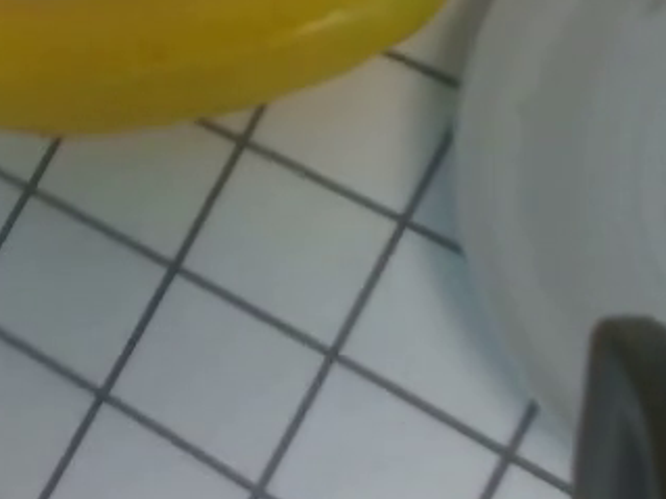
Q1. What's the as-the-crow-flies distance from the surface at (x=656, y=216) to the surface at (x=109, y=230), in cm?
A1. Just about 14.1 centimetres.

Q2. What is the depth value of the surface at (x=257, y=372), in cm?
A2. The surface at (x=257, y=372) sits about 33.0 centimetres away.

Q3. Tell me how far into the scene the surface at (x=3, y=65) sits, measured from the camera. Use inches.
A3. Close to 12.6 inches.

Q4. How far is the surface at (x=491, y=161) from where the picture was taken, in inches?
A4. The depth is 12.9 inches.

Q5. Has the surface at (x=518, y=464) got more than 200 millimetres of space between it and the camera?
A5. yep

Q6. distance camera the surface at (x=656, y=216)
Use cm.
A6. Estimated at 32.0 centimetres.

